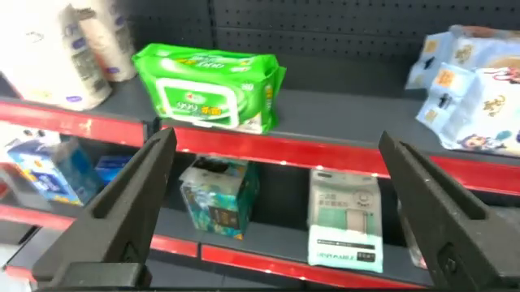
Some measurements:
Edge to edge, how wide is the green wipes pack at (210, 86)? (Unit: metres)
0.117 m.

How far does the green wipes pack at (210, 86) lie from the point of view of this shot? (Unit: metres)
0.370 m.

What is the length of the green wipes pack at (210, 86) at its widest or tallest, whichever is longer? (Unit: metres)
0.211 m.

